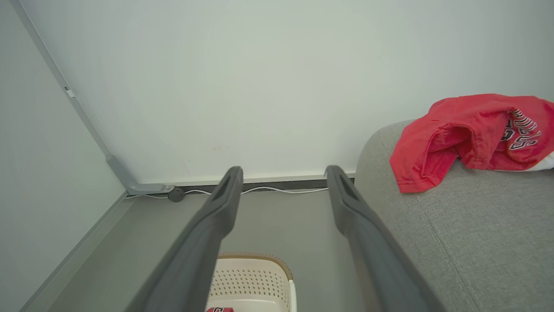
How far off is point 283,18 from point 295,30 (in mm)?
38

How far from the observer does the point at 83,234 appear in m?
0.614

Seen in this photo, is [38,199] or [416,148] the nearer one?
[416,148]

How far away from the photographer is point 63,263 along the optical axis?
548 millimetres

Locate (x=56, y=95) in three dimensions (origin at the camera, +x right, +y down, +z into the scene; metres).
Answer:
(-0.623, -0.166, 0.578)

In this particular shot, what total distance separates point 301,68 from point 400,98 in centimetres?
26.7

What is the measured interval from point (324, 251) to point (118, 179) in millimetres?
734

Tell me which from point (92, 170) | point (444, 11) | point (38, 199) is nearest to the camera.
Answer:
point (444, 11)

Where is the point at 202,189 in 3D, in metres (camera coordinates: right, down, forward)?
(-0.273, 0.129, 0.792)

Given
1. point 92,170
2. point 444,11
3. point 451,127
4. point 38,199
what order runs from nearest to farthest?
point 451,127 < point 444,11 < point 38,199 < point 92,170

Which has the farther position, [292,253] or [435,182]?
[292,253]

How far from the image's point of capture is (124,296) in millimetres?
519

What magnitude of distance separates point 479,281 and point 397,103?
47.2cm

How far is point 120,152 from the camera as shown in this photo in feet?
2.428

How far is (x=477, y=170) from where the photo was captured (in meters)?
0.265

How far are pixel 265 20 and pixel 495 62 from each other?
546mm

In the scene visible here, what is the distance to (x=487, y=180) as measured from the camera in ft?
0.821

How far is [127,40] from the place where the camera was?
54.0 cm

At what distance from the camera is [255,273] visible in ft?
1.453

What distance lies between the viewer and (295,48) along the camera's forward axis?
51.6cm

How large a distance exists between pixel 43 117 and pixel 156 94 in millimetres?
293

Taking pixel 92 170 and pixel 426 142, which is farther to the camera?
pixel 92 170

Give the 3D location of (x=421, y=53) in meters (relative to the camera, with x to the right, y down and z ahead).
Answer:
(0.338, -0.235, 0.490)
